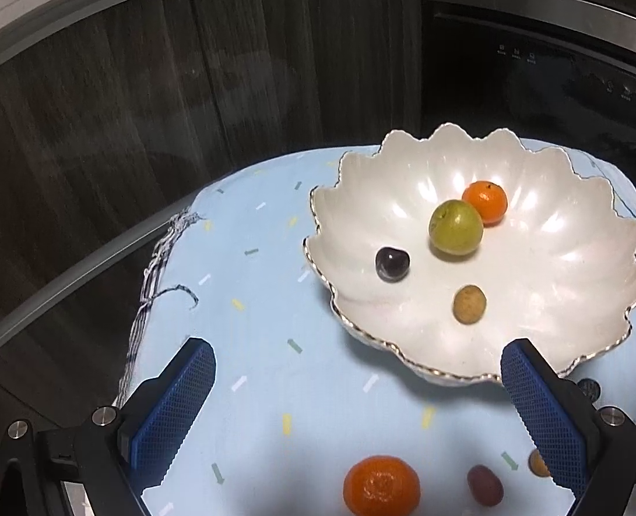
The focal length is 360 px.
the small red fruit near <484, 484> depth estimate:
16.6 centimetres.
Distance (the green fruit near <455, 228>, point <601, 393>):
18.3 centimetres.
which nearer the small tan fruit near <470, 303> vs the dark cherry near <391, 264>:
The small tan fruit.
the white bowl near <589, 287> camera range:
23.9 centimetres.
